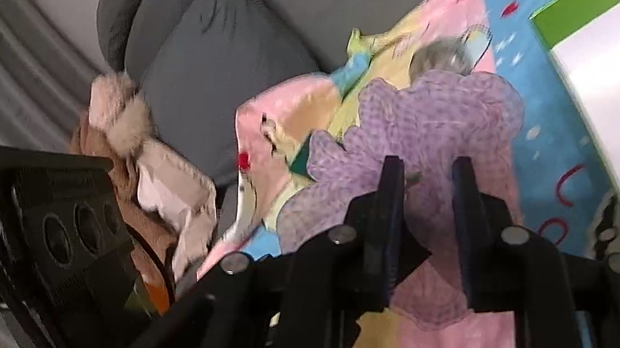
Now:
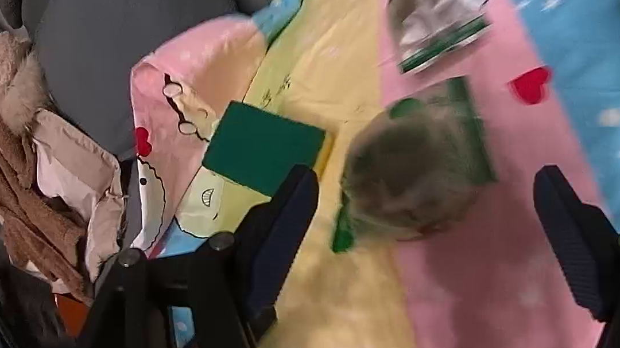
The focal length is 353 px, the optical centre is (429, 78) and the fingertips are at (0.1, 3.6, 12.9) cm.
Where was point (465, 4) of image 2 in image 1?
[453, 66]
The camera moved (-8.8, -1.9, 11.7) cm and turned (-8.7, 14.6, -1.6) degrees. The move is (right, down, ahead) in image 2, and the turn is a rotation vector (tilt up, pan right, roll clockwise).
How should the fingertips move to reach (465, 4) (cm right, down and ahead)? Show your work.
Same point in image 1: (453, 66)
Lens distortion: small
Without the rotation = (453, 66) rotated by (8.7, -14.6, 1.6) degrees = (363, 10)
Disparity in x = 363 - 465 = -102 px
Pixels from centre = 363 - 429 = -66 px
Depth = (focal length * move right - pixels from centre * move ahead) / disparity = (353 * (-8.8) - (-66) * 11.7) / (-102) = (-3106.4 - (-772.2)) / (-102) = -2334.2 / (-102) = 22.9 cm
Right of the camera = (x - centre x) * depth / focal length = (465 - 429) * 22.9 / 353 = 2.3 cm
Down from the camera = (y - centre y) * depth / focal length = (4 - 78) * 22.9 / 353 = -4.8 cm
Offset = (right, down, depth) - fingertips = (2.3, -4.8, 22.9) - (0.1, 3.6, 12.9) = (2.2, -8.4, 10.0) cm
If I closed now, would that point be between the fingertips? no
